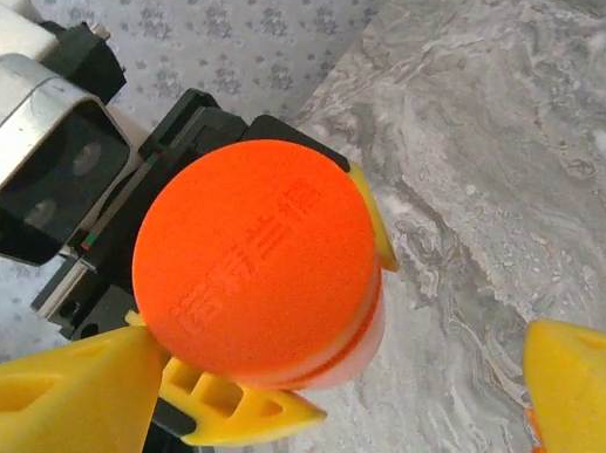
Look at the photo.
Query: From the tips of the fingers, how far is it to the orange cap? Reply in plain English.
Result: The gap between the jaw tips and the orange cap is about 2.4 centimeters.
